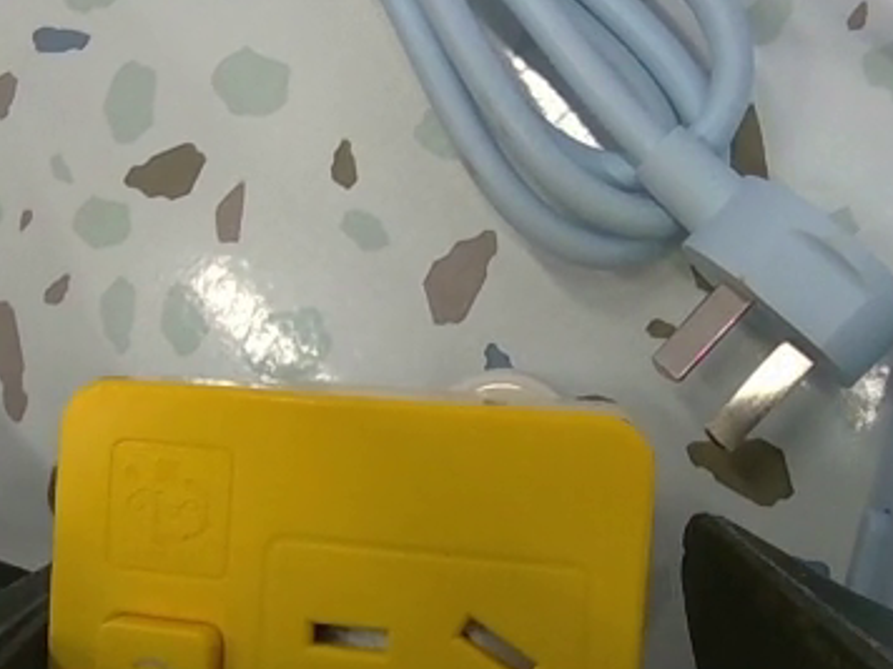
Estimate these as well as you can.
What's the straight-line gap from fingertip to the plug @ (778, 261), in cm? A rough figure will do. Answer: 7 cm.
